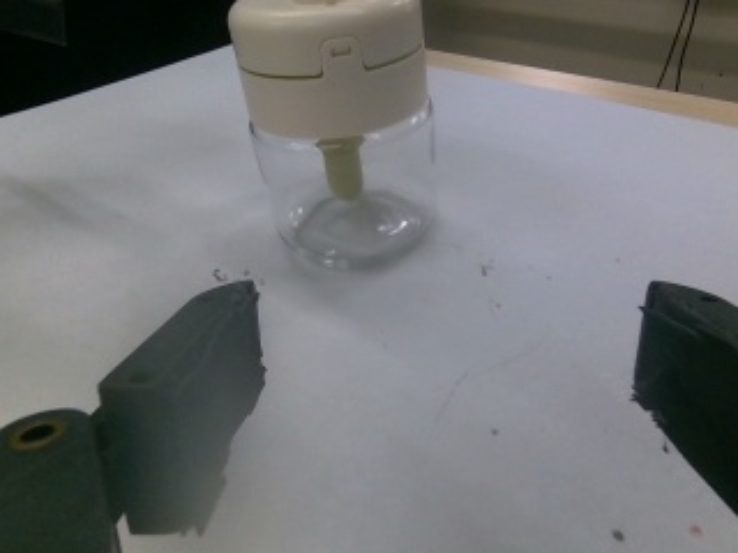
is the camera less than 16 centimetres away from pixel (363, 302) Nope
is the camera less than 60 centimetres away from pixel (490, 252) Yep
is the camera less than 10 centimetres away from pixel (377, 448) Nope
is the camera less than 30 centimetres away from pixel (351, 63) Yep
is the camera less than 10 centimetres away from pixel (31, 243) Nope
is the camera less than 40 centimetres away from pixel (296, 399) Yep
